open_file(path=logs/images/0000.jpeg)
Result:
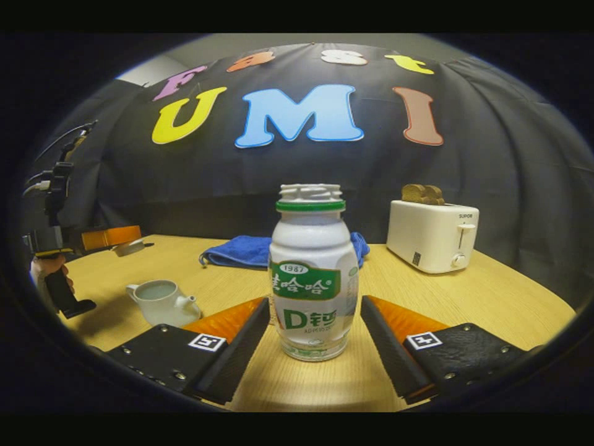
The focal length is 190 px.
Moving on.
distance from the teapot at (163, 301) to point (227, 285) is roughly 16.4 centimetres
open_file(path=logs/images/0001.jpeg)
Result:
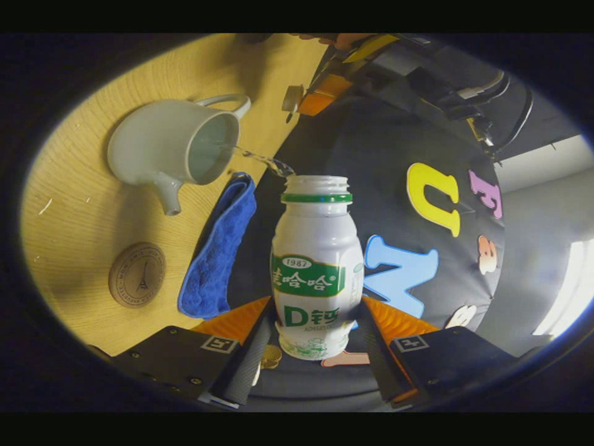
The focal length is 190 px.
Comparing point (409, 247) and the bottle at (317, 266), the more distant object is point (409, 247).
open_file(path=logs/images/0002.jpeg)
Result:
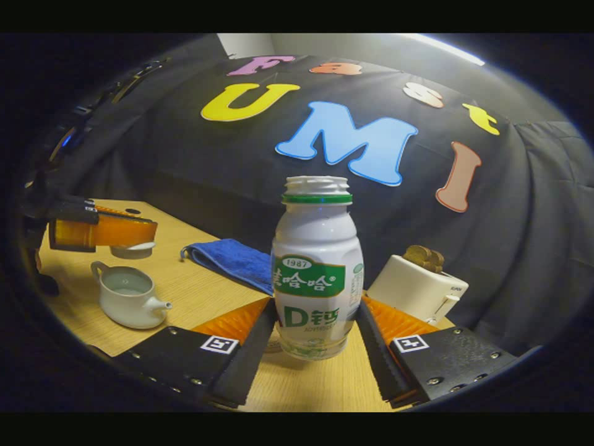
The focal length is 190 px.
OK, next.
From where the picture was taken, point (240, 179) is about 52.7 centimetres away.
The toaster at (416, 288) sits 28.2 centimetres from the camera.
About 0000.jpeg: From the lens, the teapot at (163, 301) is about 13.4 centimetres away.
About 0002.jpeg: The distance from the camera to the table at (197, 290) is 24.7 centimetres.
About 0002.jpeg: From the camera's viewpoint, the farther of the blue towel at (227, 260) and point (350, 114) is point (350, 114).
